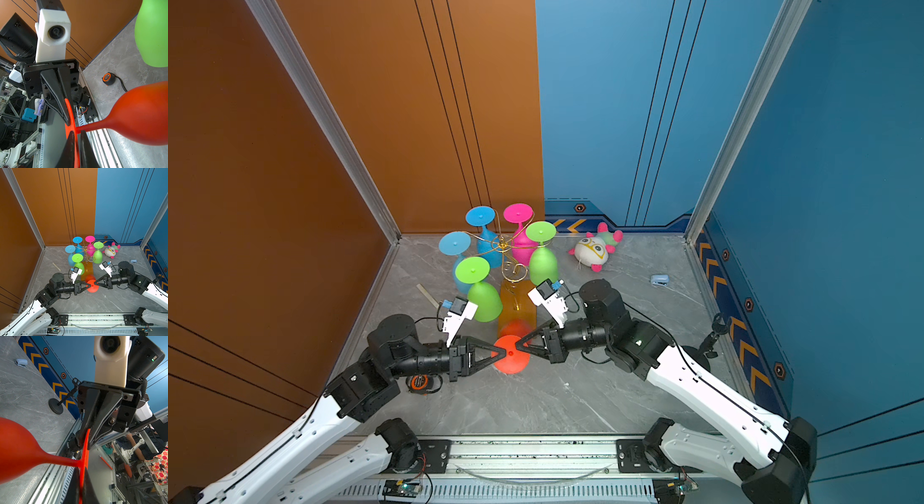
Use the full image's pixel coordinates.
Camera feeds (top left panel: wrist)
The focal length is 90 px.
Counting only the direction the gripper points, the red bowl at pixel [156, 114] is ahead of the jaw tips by 1.5 cm.
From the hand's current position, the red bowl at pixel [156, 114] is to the right.
